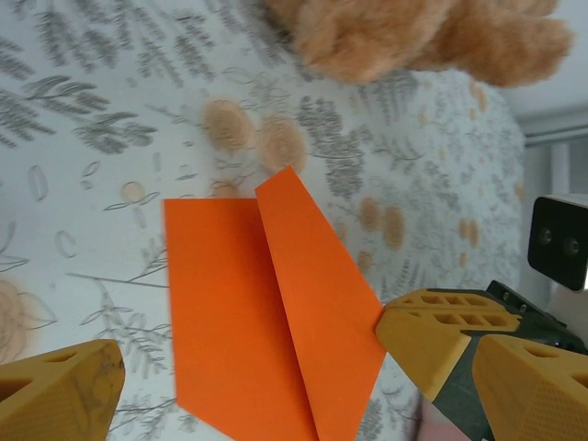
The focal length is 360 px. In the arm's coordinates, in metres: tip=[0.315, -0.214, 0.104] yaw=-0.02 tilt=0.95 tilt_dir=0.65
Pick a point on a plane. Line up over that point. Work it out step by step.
Plane: pixel (312, 308)
Where the gripper would land: (138, 315)
Offset right in the image ≈ 0.067 m
Offset up in the image ≈ -0.001 m
Image right, in the arm's axes = (cos(yaw), sin(yaw)) = (cos(-0.02), sin(-0.02)) = (1.000, -0.020)
Image up, in the arm's axes = (-sin(yaw), cos(yaw)) = (0.020, 1.000)
Move = offset right × image right + offset up × image up = 0.067 × (1.000, -0.020) + (-0.001) × (0.020, 1.000) = (0.067, -0.002) m
Goal = tip + move = (0.315, -0.214) + (0.067, -0.002) = (0.382, -0.216) m
Length of the move = √(0.067² + (-0.002)²) = 0.067 m
Already lined up (within 0.02 m)? 0.067 ≥ 0.02, so no
